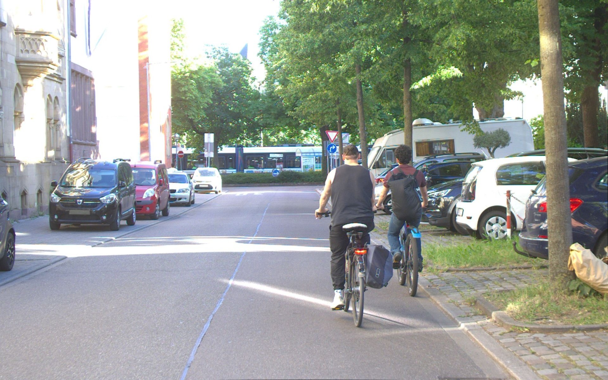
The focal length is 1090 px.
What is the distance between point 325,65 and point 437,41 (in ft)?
44.7

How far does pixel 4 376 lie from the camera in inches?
319

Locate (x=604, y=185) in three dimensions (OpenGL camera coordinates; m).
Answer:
(3.54, 0.01, -12.68)

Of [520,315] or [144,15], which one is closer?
[520,315]

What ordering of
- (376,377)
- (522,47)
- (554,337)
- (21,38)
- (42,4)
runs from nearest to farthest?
(376,377) < (554,337) < (522,47) < (21,38) < (42,4)

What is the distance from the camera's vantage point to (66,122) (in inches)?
1474

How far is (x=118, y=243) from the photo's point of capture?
71.4ft

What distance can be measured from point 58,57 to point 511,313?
919 inches

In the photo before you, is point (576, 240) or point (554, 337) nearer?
point (554, 337)

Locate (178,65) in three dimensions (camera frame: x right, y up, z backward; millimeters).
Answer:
(-7979, 7793, -70231)

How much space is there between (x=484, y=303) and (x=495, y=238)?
6052 mm

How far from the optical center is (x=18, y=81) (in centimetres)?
2976

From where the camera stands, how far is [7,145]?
95.7 ft

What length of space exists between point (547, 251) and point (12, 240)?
782cm

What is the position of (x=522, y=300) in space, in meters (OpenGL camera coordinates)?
(2.25, -1.16, -11.10)

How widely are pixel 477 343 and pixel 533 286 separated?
143 inches

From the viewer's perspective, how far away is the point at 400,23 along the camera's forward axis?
2312 centimetres

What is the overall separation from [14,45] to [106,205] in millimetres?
5960

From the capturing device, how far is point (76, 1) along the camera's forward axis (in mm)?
38789

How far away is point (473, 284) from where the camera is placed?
1340cm

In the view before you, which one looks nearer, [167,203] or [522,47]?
[522,47]

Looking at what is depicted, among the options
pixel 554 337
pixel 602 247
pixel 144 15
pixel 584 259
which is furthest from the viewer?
pixel 144 15

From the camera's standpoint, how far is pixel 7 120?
2914cm
